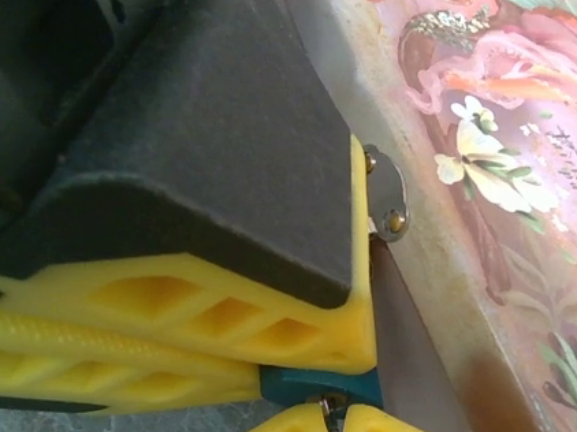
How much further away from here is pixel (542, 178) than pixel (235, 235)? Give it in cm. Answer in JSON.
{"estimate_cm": 7.2}
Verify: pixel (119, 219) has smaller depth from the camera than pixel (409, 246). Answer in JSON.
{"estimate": true}
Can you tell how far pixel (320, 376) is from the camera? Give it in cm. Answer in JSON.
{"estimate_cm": 9.0}
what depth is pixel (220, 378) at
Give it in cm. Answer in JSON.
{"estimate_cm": 8.4}
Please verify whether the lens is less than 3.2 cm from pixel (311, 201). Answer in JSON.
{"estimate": false}
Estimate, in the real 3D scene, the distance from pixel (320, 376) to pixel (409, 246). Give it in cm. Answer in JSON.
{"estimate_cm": 3.3}
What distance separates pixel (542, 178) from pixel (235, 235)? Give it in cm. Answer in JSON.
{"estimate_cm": 9.8}
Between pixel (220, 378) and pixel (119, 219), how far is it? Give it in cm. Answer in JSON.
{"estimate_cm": 4.7}
